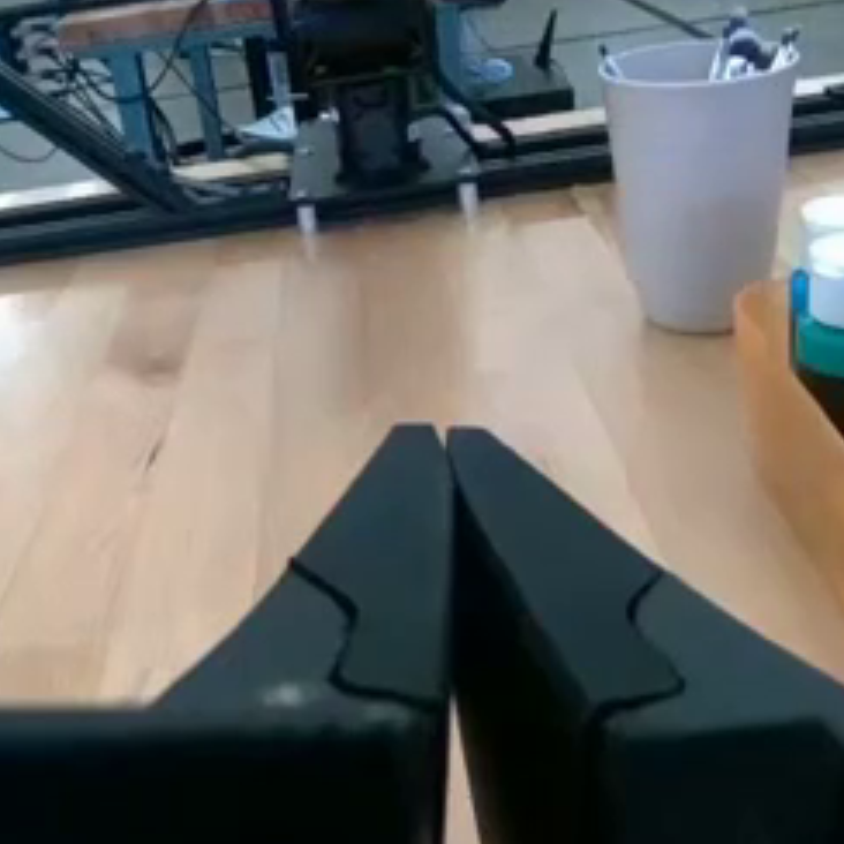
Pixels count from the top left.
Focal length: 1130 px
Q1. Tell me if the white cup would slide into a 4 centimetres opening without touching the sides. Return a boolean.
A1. false

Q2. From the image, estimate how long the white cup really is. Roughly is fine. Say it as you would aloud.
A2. fourteen centimetres

